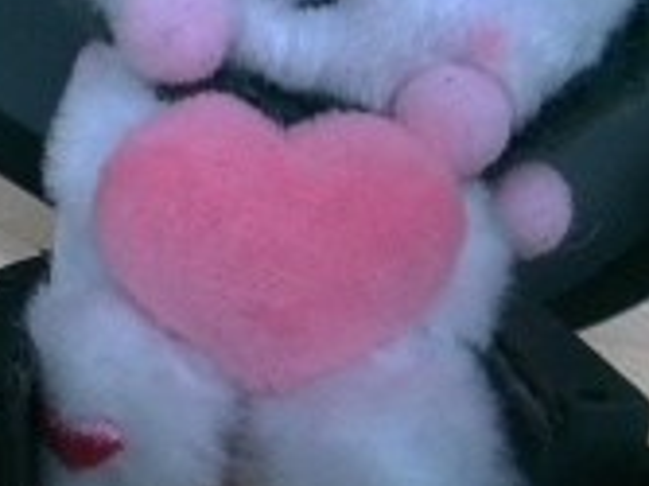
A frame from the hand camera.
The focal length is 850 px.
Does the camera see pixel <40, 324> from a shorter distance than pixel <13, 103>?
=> Yes
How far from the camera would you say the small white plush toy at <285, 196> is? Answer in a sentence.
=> In this image, the depth of the small white plush toy at <285, 196> is roughly 2.6 inches.
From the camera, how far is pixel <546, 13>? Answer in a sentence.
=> From the viewpoint of this photo, pixel <546, 13> is 2.8 inches away.
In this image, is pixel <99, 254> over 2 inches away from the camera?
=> Yes
